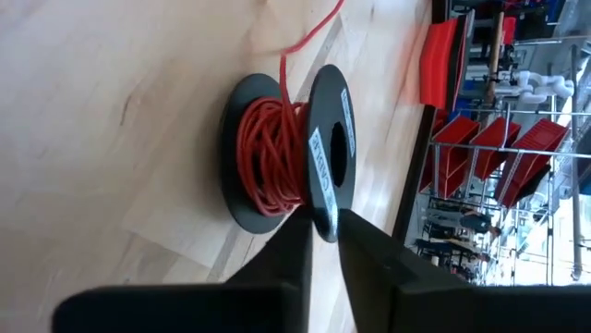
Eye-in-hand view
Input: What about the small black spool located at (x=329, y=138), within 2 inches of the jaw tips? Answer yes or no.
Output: yes
